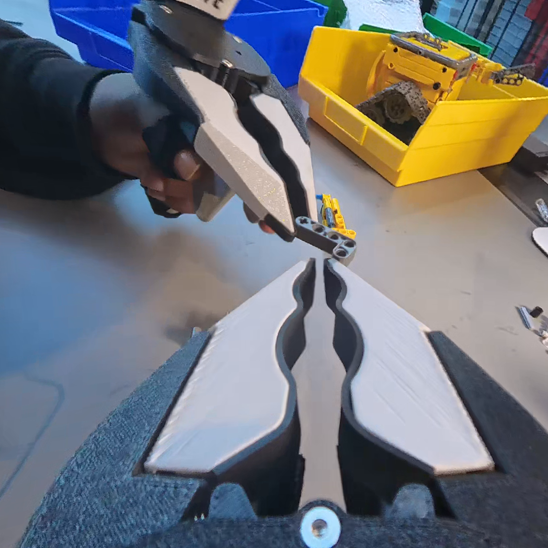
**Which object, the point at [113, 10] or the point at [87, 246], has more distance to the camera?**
point at [113, 10]

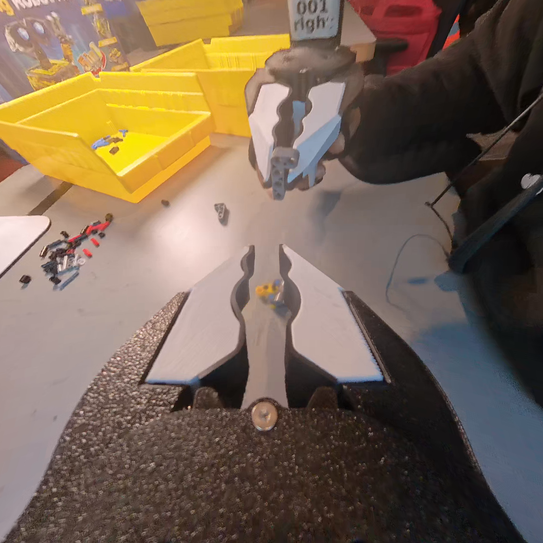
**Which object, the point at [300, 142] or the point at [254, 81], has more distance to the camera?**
point at [254, 81]

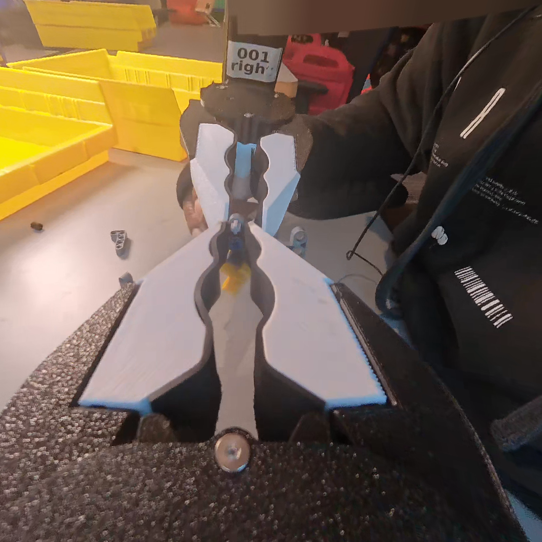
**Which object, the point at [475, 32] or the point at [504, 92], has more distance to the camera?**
point at [475, 32]

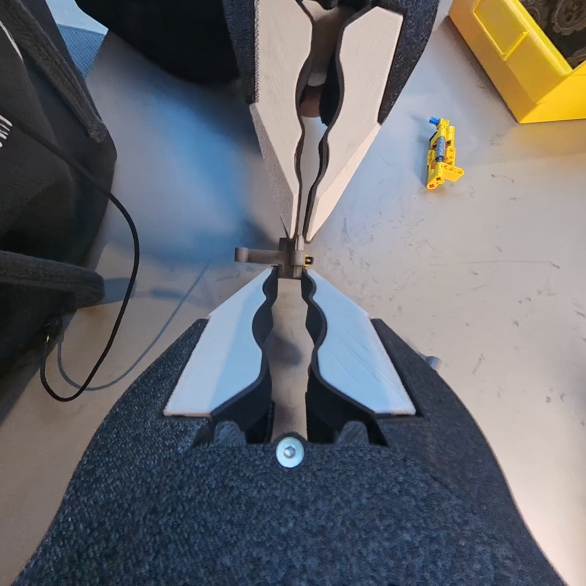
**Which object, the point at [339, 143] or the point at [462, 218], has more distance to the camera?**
point at [462, 218]

